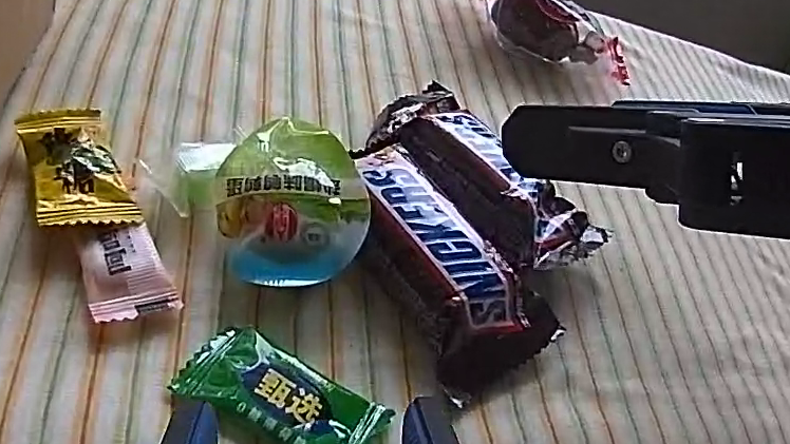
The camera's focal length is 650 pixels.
**Question:** Suppose the image is a map with north at the top. Is the yellow candy located at (73, 171) north of the red-ended cake?
**Answer:** no

**Question:** With x set to the red-ended cake's center column, would img[:, x:] contain the green candy located at (279, 403)'s center?
**Answer:** no

**Question:** After exchanging the positions of the green candy located at (279, 403) and the red-ended cake, would the camera see the red-ended cake as the more distant of the two?
**Answer:** no

**Question:** If this image were shown on a transparent display and viewed from its front, is the green candy located at (279, 403) to the right or left of the red-ended cake?
**Answer:** left

**Question:** Cutting away the image from the top down, is the yellow candy located at (73, 171) gone before the pink candy located at (127, 274)?
**Answer:** yes

**Question:** Using screen coordinates where y increases downward, is the dy needed to move a cursor from the jelly cup to the pink candy located at (127, 274) positive or negative?
**Answer:** positive

